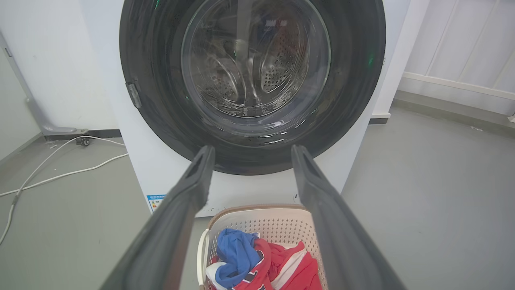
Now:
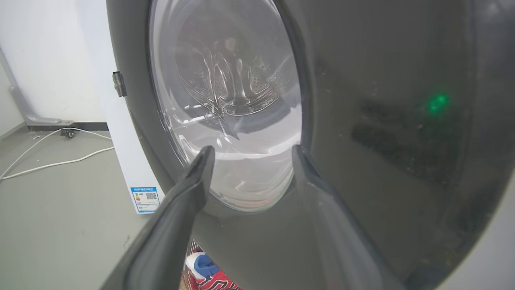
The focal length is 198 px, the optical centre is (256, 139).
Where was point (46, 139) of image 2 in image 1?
[62, 148]
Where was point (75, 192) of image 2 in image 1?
[92, 200]
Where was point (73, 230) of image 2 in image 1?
[91, 239]
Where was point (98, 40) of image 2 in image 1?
[108, 49]
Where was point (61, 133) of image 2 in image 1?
[77, 141]
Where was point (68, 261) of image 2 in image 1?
[88, 271]
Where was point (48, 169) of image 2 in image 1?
[66, 178]
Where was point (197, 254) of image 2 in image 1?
[216, 265]
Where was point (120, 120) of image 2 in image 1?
[134, 129]
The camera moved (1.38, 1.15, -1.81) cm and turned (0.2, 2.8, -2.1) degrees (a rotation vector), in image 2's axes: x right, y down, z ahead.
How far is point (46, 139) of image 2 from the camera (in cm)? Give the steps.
Same point in image 1: (62, 148)
Lens distortion: too large to triangulate
Depth: about 94.5 cm
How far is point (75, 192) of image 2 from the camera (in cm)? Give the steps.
Same point in image 1: (92, 200)
Lens distortion: too large to triangulate
Depth: about 69.8 cm
